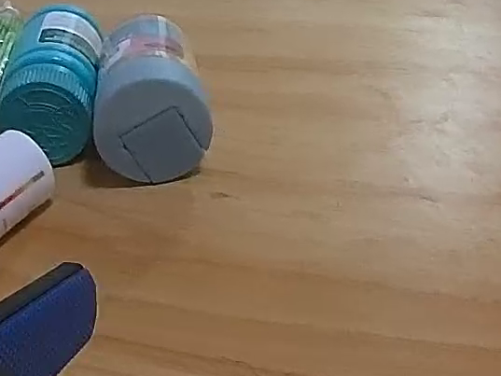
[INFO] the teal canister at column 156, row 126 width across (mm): 45
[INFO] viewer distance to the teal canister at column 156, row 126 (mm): 277
